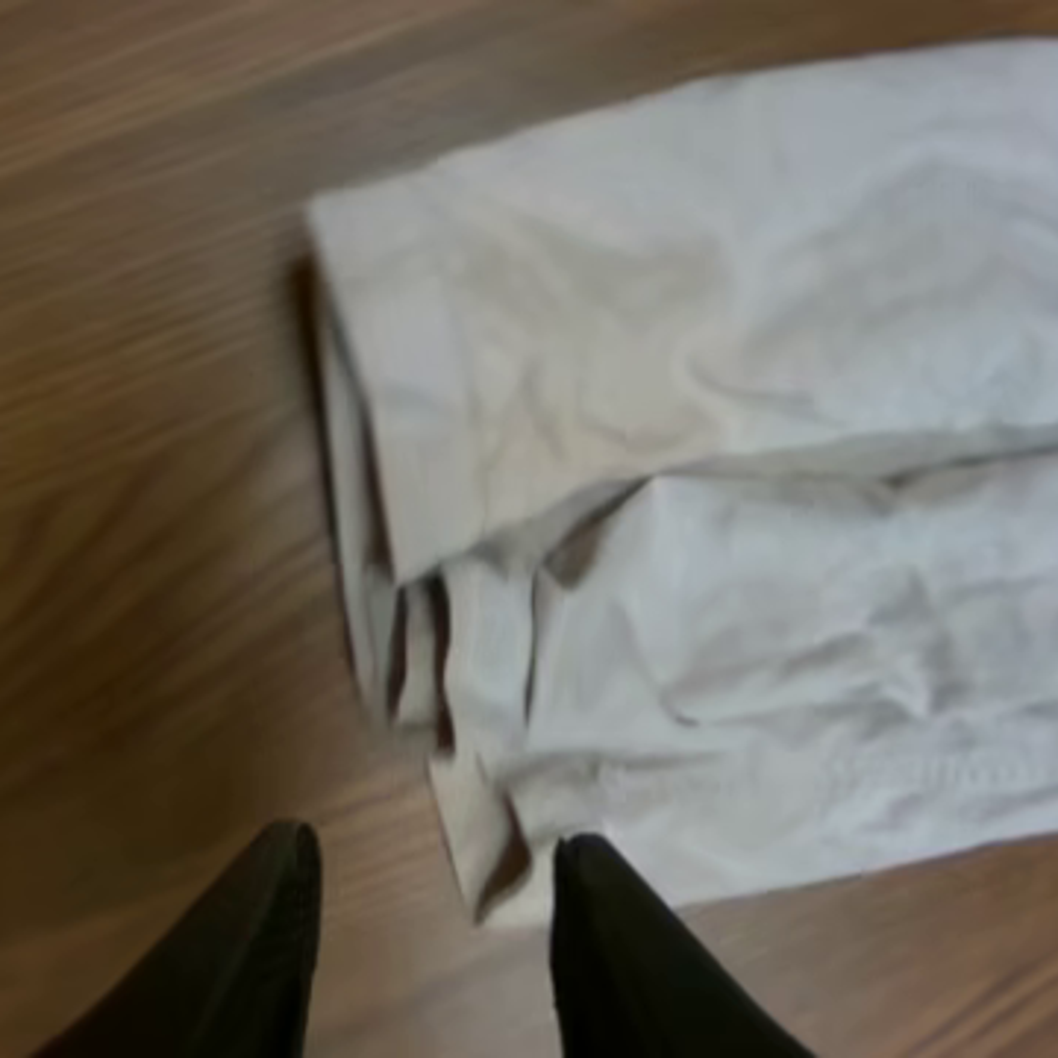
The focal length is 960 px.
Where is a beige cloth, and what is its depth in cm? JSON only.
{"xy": [853, 371], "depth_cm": 29.8}
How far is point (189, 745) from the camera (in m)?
0.298
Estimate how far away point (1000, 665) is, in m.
0.315
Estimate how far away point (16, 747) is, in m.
0.291
